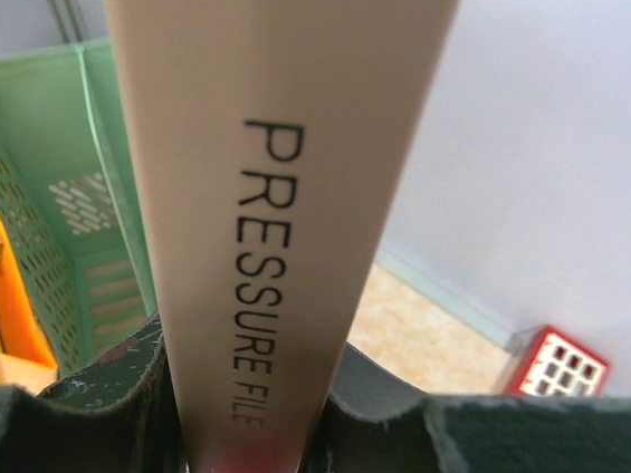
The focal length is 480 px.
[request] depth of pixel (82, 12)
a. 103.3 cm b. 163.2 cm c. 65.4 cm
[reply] c.
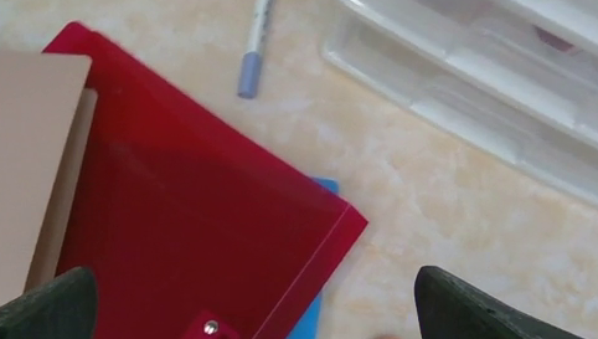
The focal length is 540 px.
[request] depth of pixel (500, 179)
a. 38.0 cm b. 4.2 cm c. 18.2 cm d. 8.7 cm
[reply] a.
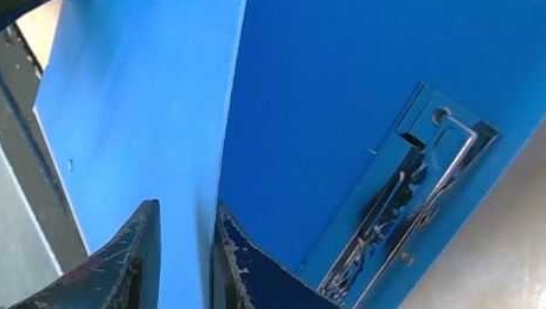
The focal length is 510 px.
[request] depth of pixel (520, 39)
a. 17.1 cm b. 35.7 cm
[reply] a.
